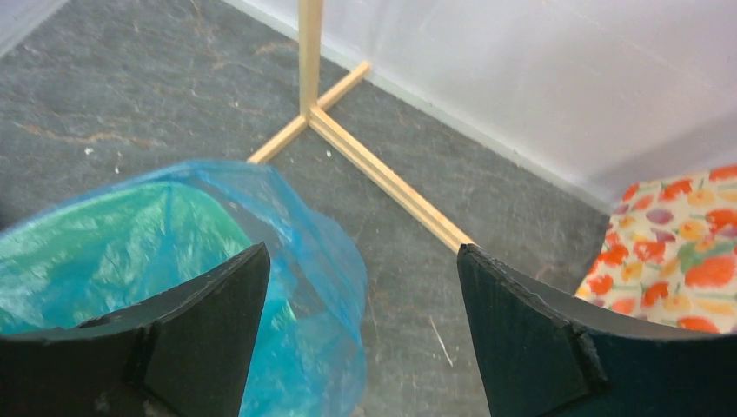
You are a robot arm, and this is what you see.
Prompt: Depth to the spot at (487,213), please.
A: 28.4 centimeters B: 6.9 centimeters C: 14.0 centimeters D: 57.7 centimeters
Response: D

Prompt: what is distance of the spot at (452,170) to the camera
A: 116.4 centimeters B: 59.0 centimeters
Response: B

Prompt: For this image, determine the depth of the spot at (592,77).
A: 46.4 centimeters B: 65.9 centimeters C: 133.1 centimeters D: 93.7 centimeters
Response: A

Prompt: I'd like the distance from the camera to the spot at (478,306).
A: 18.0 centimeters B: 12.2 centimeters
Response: B

